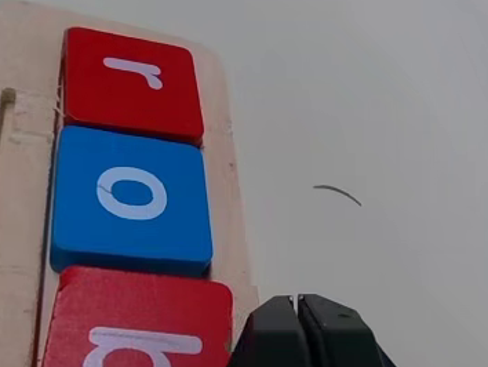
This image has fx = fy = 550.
Ranked by vertical place in the image, with rank 1 nearest the top edge, which of the thin groove or the red block at (134, 363) has the lower-numbered rank?
Answer: the thin groove
From the camera's view, which side of the thin groove should you push, left or right, to slide it toward the red block at (134, 363)?
Answer: left
If the photo is revealed on screen with an upward wipe, which of the thin groove or the red block at (134, 363) shows up first?
Answer: the red block
Which word wrongly describes where the thin groove is relative to the red block at (134, 363), left or right?
Answer: right
After a pan to centre the blue block at (131, 209) that goes twice as far as needed, on which side of centre does the blue block at (131, 209) end up, right or left?
Answer: right
Which vertical line of a 3x3 composition grid lies closer to the blue block at (131, 209): left or right?
Answer: left
